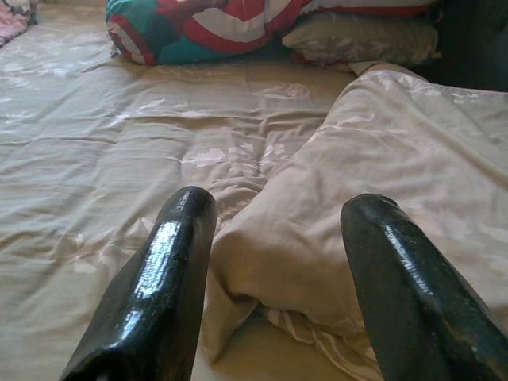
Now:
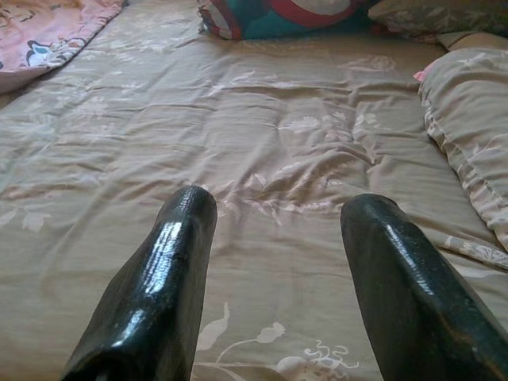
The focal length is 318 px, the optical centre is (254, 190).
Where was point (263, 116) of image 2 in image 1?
[165, 148]
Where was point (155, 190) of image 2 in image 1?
[15, 245]
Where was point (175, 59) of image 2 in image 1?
[79, 85]
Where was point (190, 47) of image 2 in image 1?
[98, 72]
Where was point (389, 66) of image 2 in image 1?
[303, 93]
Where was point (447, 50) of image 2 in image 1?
[358, 77]
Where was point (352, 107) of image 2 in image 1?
[262, 137]
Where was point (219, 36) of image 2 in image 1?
[131, 61]
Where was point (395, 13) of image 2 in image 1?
[307, 43]
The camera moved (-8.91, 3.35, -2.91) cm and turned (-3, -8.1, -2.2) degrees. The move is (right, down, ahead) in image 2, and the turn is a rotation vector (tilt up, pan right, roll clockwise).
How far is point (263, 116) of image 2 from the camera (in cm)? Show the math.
In image 1: (165, 148)
Lens distortion: small
Corrected for the turn = (165, 148) rotated by (3, 8.1, 2.2) degrees = (213, 130)
Disparity in x = 213 − 263 = -50 px
Pixels from centre = 213 − 254 = -41 px
Depth = (focal length × move right − pixels from centre × move ahead) / disparity = (318 × (-8.91) − (-41) × (-2.91)) / (-50) = (-2833.38 − 119.31) / (-50) = -2952.69 / (-50) = 59.1 cm
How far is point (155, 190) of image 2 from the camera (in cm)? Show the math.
In image 1: (15, 245)
Lens distortion: small
Corrected for the turn = (15, 245) rotated by (3, 8.1, 2.2) degrees = (79, 216)
Disparity in x = 79 − 155 = -76 px
Pixels from centre = 79 − 254 = -175 px
Depth = (focal length × move right − pixels from centre × move ahead) / disparity = (318 × (-8.91) − (-175) × (-2.91)) / (-76) = (-2833.38 − 509.25) / (-76) = -3342.63 / (-76) = 44.0 cm
